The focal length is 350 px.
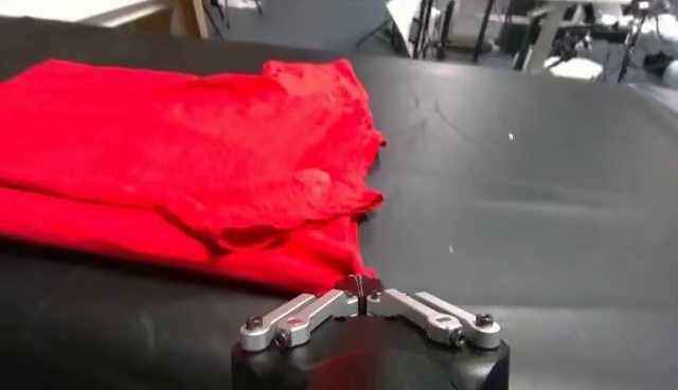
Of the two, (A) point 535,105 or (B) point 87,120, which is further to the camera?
(A) point 535,105

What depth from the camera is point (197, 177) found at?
1.029ft

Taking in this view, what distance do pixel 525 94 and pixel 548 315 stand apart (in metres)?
0.401

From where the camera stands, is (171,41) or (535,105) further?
(171,41)

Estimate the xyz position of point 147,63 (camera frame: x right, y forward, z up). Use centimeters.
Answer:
(-31.6, 56.5, 22.5)

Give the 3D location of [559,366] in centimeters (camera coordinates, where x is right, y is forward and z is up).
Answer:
(13.8, 21.9, -10.4)

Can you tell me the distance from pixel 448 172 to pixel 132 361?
0.317 metres

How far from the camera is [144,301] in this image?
24.1 centimetres

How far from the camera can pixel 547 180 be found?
367 millimetres

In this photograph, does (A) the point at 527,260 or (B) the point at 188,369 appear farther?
(A) the point at 527,260

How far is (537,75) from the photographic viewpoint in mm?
596

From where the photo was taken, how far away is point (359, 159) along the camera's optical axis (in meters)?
0.350

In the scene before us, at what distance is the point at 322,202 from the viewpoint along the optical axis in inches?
11.38

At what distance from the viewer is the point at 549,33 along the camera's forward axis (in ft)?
4.727

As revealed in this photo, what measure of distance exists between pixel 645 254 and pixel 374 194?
0.235m

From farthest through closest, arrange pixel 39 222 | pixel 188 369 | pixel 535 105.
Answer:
pixel 535 105 > pixel 39 222 > pixel 188 369

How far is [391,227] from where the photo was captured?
0.305 meters

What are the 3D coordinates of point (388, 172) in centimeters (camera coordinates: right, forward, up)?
(4.9, 36.7, 3.0)

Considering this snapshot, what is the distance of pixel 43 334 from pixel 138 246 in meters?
0.074

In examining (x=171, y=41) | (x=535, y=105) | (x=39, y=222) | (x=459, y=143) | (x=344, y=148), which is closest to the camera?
(x=39, y=222)

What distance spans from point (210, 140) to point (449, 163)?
0.841 feet

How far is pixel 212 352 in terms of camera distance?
0.711 feet

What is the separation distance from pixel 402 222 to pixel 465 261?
63 mm
